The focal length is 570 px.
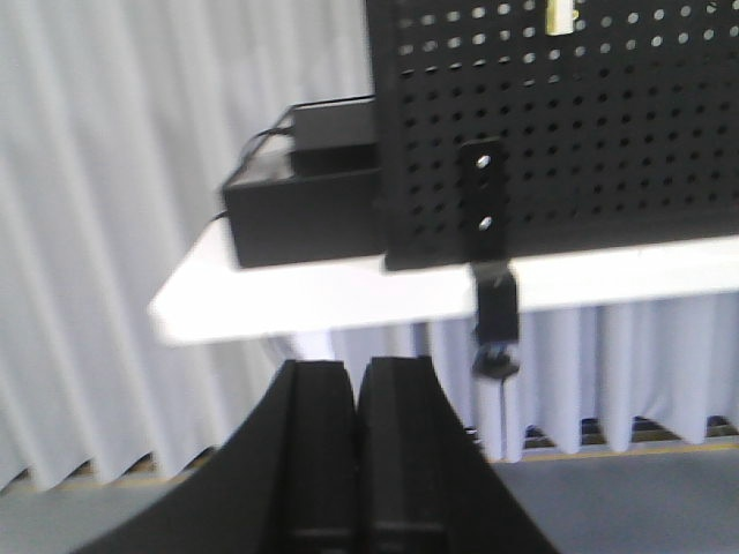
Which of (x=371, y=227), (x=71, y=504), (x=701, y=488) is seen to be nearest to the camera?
(x=371, y=227)

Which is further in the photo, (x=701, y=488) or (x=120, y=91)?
(x=701, y=488)

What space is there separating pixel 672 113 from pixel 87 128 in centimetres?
108.0

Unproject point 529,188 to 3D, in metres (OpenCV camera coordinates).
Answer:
(0.126, -0.046, 0.415)

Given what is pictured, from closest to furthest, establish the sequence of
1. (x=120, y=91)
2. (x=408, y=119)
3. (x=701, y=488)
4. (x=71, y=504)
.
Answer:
(x=408, y=119)
(x=120, y=91)
(x=701, y=488)
(x=71, y=504)

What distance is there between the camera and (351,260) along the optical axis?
466mm

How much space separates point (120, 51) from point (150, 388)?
2.446 ft

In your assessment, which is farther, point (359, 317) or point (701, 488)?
point (701, 488)

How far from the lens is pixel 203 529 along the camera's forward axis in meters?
0.066

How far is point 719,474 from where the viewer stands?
47.82 inches

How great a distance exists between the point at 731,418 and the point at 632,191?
1164mm

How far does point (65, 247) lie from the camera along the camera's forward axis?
4.154 ft

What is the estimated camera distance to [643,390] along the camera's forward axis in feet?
4.310

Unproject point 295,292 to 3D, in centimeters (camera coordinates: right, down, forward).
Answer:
(-4.8, 3.2, 44.2)

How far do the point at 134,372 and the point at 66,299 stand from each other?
0.225 m

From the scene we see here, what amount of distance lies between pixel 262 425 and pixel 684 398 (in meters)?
1.418

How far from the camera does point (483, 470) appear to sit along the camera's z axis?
0.080 m

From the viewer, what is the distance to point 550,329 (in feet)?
3.954

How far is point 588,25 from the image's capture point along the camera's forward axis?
37.4cm

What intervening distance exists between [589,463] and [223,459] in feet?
4.588

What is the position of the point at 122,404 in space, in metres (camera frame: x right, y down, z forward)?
(-0.574, 0.376, 1.410)

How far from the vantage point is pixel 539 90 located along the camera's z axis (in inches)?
15.31
